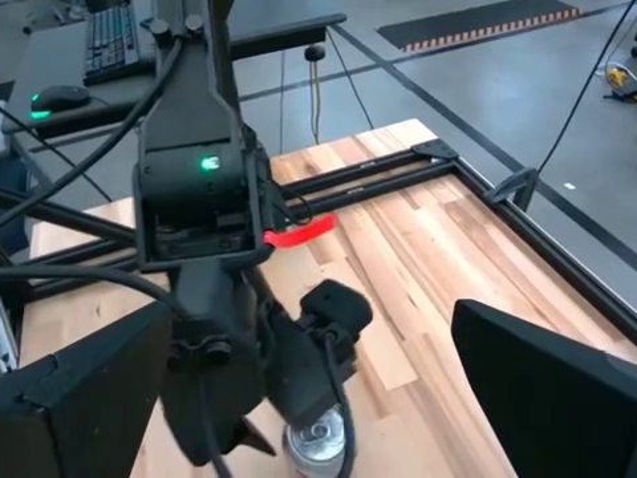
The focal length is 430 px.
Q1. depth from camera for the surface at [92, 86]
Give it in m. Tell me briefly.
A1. The depth of the surface at [92, 86] is 0.956 m.

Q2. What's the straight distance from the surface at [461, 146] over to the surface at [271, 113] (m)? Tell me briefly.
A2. The Euclidean distance from the surface at [461, 146] to the surface at [271, 113] measures 1.089 m.

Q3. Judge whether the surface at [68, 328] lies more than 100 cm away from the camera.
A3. no

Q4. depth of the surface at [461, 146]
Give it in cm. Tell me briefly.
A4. The distance from the camera to the surface at [461, 146] is 237.2 cm.

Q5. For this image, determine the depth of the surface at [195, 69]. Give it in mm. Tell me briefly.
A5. Relative to the camera, the surface at [195, 69] sits at a depth of 274 mm.

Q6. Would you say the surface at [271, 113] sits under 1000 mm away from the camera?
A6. no

